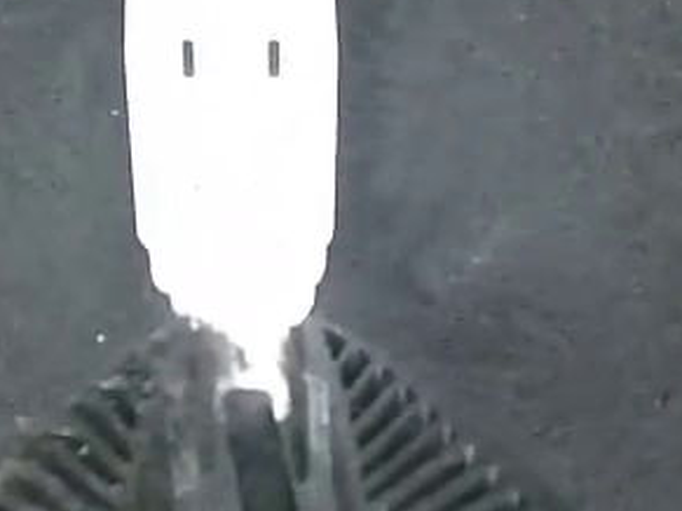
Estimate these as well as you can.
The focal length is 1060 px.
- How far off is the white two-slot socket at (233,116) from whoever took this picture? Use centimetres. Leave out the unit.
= 13.6
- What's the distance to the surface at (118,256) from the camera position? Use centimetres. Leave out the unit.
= 17.9
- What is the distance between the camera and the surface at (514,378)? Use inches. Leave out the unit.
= 7.7
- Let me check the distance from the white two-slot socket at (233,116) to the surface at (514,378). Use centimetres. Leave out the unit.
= 8.5
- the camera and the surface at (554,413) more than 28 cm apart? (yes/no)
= no
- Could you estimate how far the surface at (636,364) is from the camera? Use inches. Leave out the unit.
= 7.7
